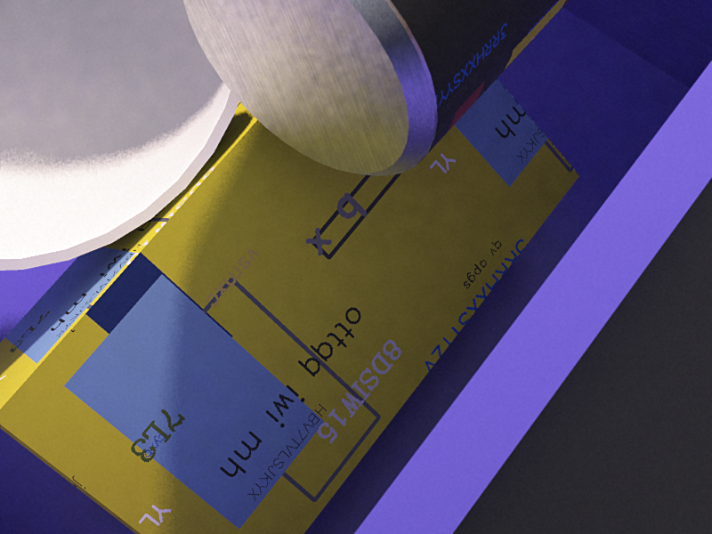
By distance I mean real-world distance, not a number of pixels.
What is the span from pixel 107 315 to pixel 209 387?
0.112ft

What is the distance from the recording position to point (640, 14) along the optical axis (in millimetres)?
386

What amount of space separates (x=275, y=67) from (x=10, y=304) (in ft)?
0.575

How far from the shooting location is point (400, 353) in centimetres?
31.1

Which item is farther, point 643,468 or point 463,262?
point 643,468

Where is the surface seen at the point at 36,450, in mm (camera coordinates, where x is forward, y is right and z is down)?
(268, -80, 46)

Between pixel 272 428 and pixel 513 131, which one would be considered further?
pixel 513 131

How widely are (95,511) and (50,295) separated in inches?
3.17

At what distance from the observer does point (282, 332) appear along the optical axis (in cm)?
29.5

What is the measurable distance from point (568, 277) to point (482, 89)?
0.206 feet

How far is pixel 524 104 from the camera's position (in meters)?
0.400

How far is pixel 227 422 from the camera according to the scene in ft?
0.949

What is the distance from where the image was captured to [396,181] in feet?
1.009

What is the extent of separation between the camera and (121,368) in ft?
0.905

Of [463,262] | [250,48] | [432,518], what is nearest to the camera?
[432,518]

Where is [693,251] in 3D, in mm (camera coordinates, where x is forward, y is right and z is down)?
(384, 121, -6)

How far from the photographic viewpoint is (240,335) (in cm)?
29.0

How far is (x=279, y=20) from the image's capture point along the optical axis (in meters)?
0.234

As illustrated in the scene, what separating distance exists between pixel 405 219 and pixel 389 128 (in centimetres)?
7.6

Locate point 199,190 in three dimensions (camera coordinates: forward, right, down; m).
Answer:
(0.282, -0.041, -0.020)

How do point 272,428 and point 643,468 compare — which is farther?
point 643,468

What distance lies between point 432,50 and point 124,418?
0.126m

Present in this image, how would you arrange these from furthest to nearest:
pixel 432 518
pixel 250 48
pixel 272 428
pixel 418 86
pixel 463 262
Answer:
1. pixel 463 262
2. pixel 272 428
3. pixel 250 48
4. pixel 418 86
5. pixel 432 518
